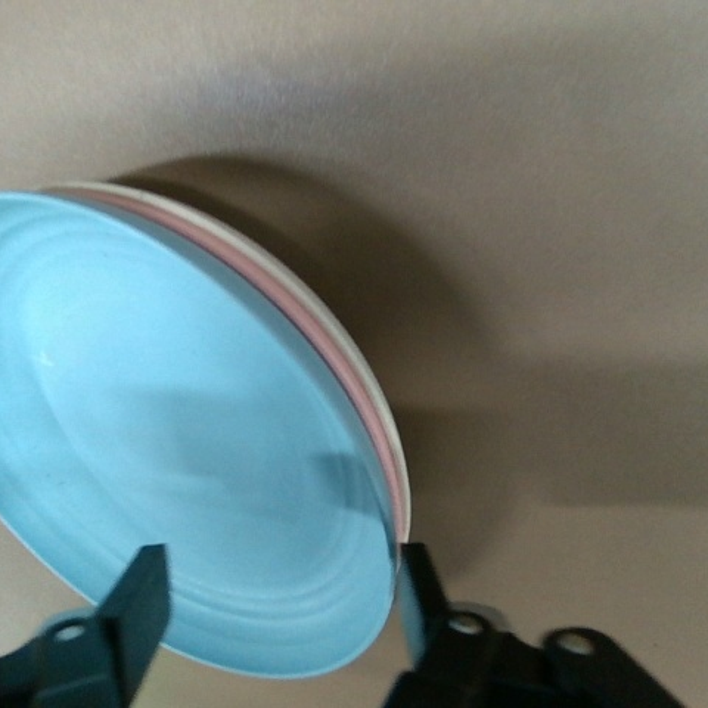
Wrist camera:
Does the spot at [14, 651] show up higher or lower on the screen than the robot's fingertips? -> lower
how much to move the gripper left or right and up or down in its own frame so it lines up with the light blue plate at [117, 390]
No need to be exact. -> 67 millimeters to the left / 40 millimeters up
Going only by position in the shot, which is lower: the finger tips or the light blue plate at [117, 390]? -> the finger tips
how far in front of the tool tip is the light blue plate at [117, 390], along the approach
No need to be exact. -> 60 millimeters
